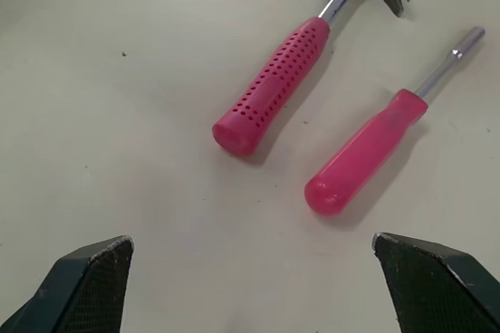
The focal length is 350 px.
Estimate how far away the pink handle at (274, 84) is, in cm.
18.4
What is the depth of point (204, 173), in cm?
17.1
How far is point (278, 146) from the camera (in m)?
0.178
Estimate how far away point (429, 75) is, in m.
0.196
